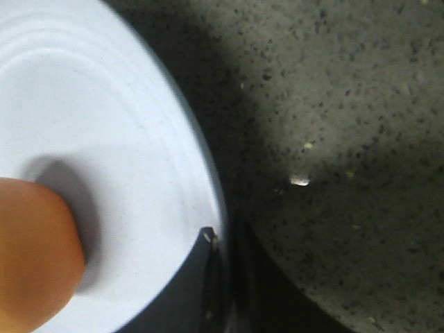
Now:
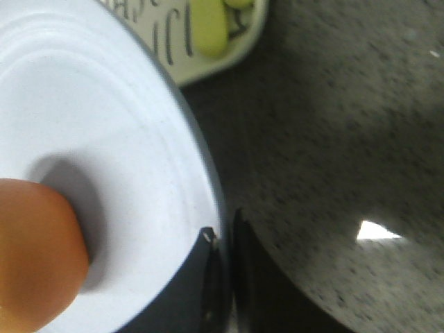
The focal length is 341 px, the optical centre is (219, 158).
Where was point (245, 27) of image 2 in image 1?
out of view
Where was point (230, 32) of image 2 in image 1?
out of view
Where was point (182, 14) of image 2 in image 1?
out of view
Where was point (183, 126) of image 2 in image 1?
moved
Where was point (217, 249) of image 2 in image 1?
on the gripper
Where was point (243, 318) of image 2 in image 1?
on the gripper
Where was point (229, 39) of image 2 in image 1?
out of view
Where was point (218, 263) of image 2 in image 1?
on the gripper
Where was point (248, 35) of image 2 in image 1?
out of view
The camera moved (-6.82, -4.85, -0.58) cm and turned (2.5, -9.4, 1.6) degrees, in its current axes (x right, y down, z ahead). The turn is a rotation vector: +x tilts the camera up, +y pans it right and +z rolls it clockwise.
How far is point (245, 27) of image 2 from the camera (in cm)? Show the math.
In image 1: out of view, so can't triangulate
Depth: about 18.1 cm
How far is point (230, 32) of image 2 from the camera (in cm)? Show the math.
In image 1: out of view, so can't triangulate
Depth: about 18.6 cm
